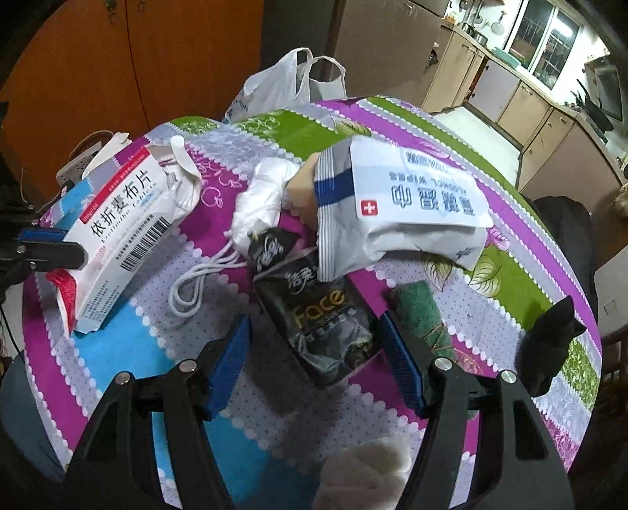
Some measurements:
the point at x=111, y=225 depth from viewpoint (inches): 3.3
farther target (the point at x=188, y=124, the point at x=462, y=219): point at x=188, y=124
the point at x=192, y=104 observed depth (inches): 21.8
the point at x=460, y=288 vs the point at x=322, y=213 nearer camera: point at x=322, y=213
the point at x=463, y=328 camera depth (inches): 5.5
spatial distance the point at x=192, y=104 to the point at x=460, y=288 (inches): 31.7
